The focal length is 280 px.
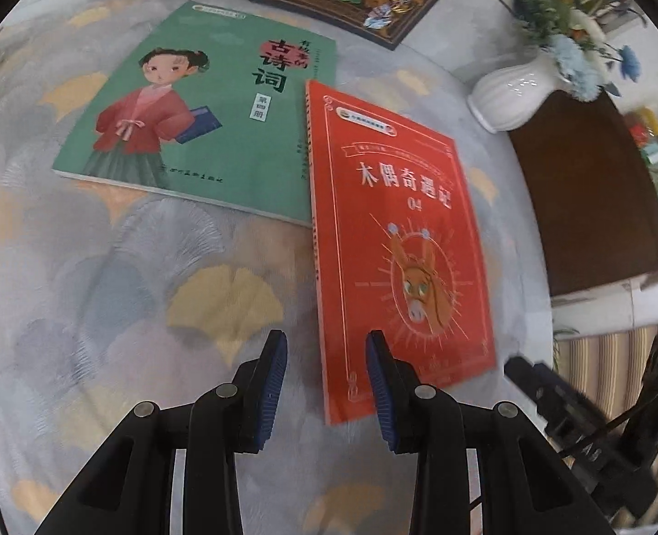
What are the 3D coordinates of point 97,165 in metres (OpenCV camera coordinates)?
(-0.122, -0.054, 0.103)

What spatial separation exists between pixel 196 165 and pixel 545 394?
0.24m

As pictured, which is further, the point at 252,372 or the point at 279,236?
the point at 279,236

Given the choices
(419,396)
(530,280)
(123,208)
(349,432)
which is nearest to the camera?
(419,396)

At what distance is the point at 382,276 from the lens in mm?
164

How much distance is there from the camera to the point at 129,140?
0.11 metres

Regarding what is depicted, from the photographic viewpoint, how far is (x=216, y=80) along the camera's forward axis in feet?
0.48

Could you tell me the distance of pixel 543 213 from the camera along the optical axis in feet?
1.18

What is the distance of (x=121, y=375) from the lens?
94 millimetres

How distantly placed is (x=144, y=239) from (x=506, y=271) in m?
0.31

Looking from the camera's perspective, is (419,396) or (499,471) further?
(419,396)

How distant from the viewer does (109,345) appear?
0.10 metres

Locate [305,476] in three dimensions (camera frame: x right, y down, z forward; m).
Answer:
(-0.012, 0.113, 0.120)

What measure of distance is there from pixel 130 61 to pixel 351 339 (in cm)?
24.1

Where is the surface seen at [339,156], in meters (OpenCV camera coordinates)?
(0.007, -0.071, 0.170)

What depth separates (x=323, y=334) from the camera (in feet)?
0.46

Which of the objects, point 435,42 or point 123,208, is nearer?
point 123,208

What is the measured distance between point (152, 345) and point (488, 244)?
279 millimetres

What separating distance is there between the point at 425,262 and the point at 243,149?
137 millimetres

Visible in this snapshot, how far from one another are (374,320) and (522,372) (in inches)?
4.44

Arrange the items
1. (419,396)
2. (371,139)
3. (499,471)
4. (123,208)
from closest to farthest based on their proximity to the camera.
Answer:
(499,471), (419,396), (123,208), (371,139)

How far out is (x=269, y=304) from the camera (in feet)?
0.44

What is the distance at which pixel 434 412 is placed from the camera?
6.7 cm
